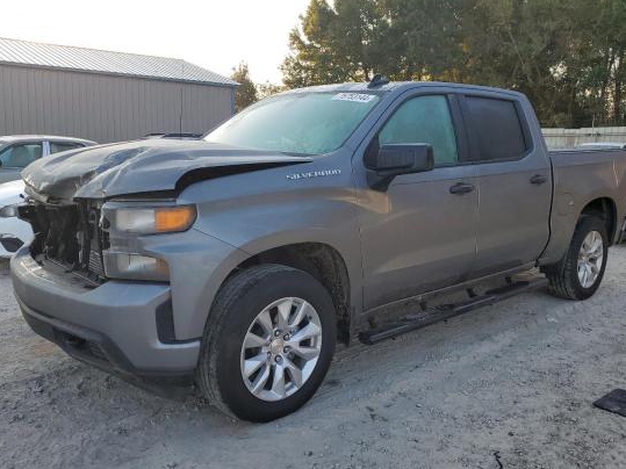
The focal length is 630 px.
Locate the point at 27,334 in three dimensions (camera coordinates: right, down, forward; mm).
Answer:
(-2197, 773, 4832)

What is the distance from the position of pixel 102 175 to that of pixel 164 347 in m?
0.93

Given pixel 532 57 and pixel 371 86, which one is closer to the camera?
pixel 371 86

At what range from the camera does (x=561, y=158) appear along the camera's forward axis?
18.1 feet

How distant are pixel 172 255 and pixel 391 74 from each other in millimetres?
39332

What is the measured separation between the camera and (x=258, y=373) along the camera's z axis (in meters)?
3.37

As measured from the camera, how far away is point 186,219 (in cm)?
309

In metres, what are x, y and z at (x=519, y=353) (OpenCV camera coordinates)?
(1.54, 0.89, 4.69)

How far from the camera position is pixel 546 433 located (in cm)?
344

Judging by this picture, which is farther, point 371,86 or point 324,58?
point 324,58

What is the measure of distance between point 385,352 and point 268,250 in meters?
1.62

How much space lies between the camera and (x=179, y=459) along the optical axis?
10.3ft

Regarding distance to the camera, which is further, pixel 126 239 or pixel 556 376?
pixel 556 376

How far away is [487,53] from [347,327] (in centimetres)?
3787

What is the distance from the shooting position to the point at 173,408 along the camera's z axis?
12.1ft

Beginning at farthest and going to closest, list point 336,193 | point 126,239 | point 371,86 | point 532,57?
1. point 532,57
2. point 371,86
3. point 336,193
4. point 126,239

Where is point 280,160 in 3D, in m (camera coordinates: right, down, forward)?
(-0.18, -0.41, 3.50)

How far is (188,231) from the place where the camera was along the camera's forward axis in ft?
10.1

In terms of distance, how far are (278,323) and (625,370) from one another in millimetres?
2605

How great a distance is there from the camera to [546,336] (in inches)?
201

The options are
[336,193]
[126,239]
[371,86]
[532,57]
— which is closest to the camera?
[126,239]

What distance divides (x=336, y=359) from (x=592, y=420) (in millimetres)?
1701

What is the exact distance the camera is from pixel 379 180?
3850mm
